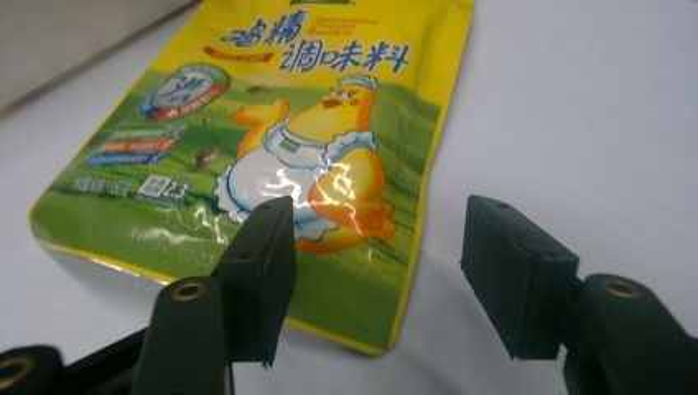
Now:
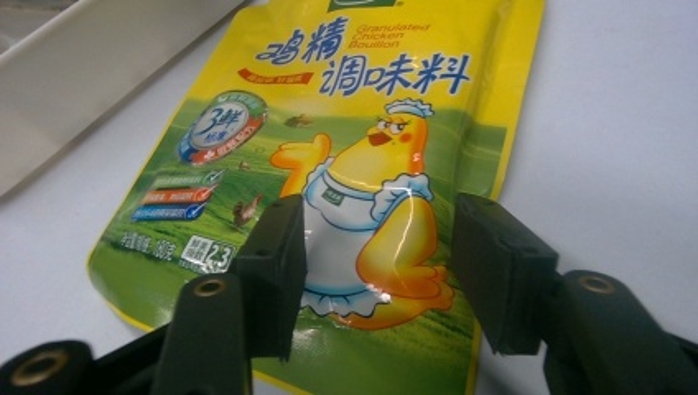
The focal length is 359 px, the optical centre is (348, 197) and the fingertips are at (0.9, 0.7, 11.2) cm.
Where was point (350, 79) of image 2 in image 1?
[308, 58]
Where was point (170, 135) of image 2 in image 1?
[130, 100]
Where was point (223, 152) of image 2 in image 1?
[186, 110]
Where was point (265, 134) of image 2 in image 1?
[228, 97]
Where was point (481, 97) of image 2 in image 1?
[420, 80]
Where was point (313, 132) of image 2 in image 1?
[273, 97]
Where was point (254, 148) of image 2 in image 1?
[217, 108]
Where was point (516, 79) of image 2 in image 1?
[448, 72]
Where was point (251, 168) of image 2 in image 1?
[214, 124]
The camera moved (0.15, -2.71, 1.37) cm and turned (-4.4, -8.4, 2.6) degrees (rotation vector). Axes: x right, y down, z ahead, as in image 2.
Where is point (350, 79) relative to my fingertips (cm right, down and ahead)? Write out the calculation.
Same point in image 1: (308, 58)
Lens distortion: small
Corrected for the turn = (308, 58) rotated by (4.4, 8.4, -2.6) degrees = (353, 27)
Disparity in y = 27 - 79 = -52 px
Pixels from centre = 27 - 197 = -170 px
Depth = (focal length * move down - pixels from centre * move ahead) / disparity = (359 * (-2.71) - (-170) * 1.37) / (-52) = (-972.89 - (-232.9)) / (-52) = -739.99 / (-52) = 14.2 cm
Right of the camera = (x - centre x) * depth / focal length = (350 - 348) * 14.2 / 359 = 0.1 cm
Down from the camera = (y - centre y) * depth / focal length = (79 - 197) * 14.2 / 359 = -4.7 cm
Offset = (right, down, depth) - fingertips = (0.1, -4.7, 14.2) - (0.9, 0.7, 11.2) = (-0.8, -5.4, 3.0) cm
Between the fingers? no
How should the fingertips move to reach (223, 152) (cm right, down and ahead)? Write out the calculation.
Same point in image 1: (186, 110)
Lens distortion: small
Corrected for the turn = (186, 110) rotated by (4.4, 8.4, -2.6) degrees = (239, 92)
Disparity in y = 92 - 152 = -60 px
Pixels from centre = 92 - 197 = -105 px
Depth = (focal length * move down - pixels from centre * move ahead) / disparity = (359 * (-2.71) - (-105) * 1.37) / (-60) = (-972.89 - (-143.85)) / (-60) = -829.04 / (-60) = 13.8 cm
Right of the camera = (x - centre x) * depth / focal length = (223 - 348) * 13.8 / 359 = -4.8 cm
Down from the camera = (y - centre y) * depth / focal length = (152 - 197) * 13.8 / 359 = -1.7 cm
Offset = (right, down, depth) - fingertips = (-4.8, -1.7, 13.8) - (0.9, 0.7, 11.2) = (-5.7, -2.4, 2.6) cm
Between the fingers? no
